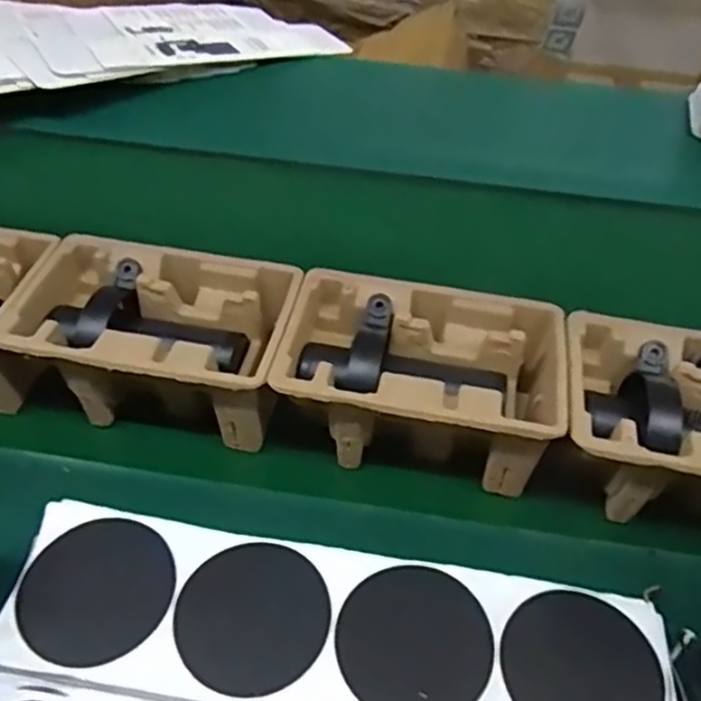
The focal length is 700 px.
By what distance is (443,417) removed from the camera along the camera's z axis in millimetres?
514

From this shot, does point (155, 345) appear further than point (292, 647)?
Yes

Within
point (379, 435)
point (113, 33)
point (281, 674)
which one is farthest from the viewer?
point (113, 33)

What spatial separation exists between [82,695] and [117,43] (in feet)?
3.193

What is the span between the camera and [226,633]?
1.395 feet

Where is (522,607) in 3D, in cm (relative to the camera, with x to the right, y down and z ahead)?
(10.9, 16.3, 44.1)

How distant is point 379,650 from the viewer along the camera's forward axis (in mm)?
421

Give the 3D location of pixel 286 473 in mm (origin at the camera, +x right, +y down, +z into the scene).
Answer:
(-57, 110, 622)

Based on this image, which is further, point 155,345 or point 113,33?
point 113,33

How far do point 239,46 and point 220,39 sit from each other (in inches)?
1.98

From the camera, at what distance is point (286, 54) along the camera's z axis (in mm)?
1135

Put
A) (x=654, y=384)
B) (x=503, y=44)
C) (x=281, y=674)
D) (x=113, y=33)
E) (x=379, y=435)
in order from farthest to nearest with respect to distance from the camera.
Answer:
(x=503, y=44) > (x=113, y=33) > (x=379, y=435) > (x=654, y=384) > (x=281, y=674)

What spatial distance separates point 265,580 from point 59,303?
33.2 centimetres

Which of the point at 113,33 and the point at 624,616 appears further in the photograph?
the point at 113,33

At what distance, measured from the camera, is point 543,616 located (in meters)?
0.439

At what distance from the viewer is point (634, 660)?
0.422 meters

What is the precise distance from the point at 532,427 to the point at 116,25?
0.975 meters

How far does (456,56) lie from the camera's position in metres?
1.844

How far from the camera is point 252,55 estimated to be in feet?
3.616

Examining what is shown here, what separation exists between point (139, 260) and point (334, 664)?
1.288ft

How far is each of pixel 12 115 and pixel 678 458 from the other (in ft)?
3.207

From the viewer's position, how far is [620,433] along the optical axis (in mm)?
510

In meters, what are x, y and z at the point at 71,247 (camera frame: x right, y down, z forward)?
(-0.254, -0.093, 0.633)
